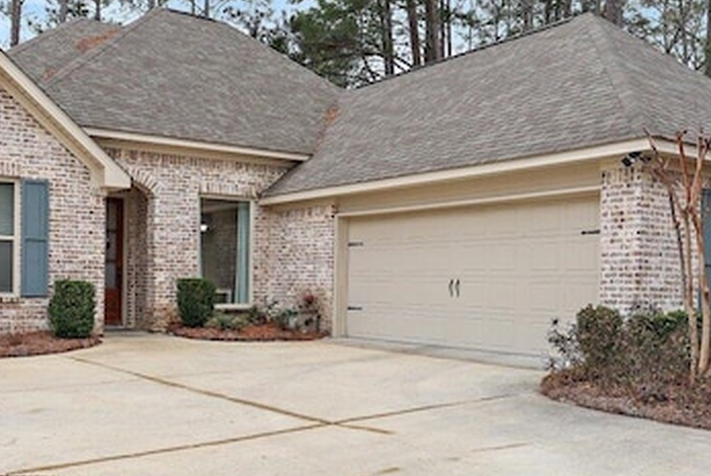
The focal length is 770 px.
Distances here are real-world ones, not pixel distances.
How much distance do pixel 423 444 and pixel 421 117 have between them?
9.28 meters

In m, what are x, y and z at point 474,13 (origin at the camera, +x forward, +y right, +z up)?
(28.17, 4.19, 7.90)

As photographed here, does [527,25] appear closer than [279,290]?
No

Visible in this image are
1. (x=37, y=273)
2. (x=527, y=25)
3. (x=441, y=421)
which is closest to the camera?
(x=441, y=421)

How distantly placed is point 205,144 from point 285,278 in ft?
9.48

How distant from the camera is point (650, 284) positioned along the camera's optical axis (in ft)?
30.7

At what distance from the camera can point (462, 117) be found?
12.9m

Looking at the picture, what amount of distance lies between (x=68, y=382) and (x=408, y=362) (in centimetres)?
434

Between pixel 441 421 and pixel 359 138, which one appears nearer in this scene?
pixel 441 421

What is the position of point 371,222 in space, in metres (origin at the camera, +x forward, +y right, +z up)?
(13.39, 0.27, 0.25)

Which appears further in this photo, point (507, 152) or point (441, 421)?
point (507, 152)

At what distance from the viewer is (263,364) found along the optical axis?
9.90 m

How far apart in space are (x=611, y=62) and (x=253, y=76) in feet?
28.1

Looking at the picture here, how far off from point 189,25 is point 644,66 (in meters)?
10.5

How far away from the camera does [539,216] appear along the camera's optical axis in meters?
10.7

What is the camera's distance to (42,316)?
11844 millimetres

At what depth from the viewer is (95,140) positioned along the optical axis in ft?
42.7

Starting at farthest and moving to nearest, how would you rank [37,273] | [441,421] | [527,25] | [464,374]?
[527,25]
[37,273]
[464,374]
[441,421]

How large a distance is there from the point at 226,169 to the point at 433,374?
7.21 meters

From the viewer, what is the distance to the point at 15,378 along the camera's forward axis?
8347 mm

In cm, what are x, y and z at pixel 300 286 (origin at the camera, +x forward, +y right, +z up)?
(1436, -104, -92)

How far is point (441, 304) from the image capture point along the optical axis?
39.4 feet

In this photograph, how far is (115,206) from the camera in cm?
1470
